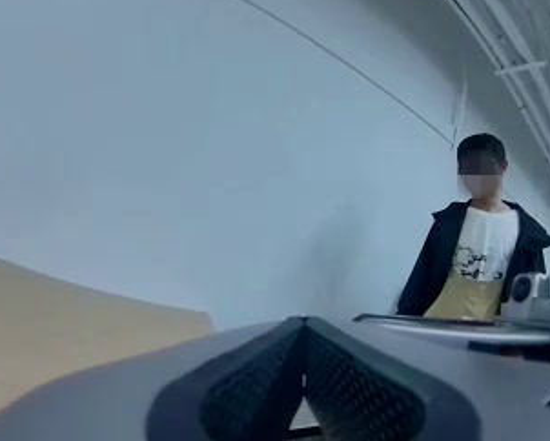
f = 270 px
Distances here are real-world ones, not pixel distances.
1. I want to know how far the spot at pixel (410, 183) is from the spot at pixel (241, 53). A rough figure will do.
About 1.23 meters.
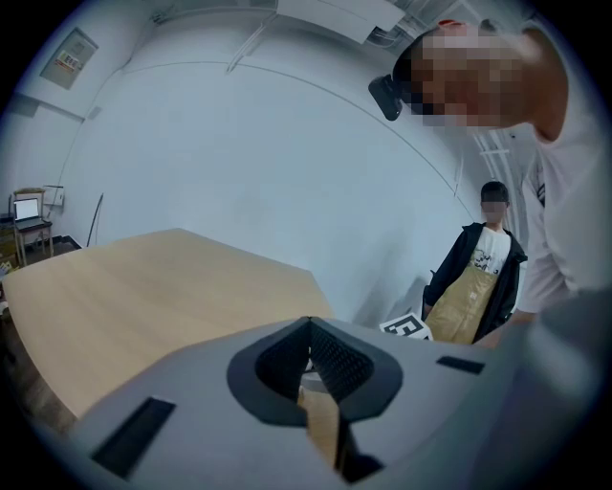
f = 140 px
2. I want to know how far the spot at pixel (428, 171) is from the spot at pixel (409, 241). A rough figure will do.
About 0.74 meters.
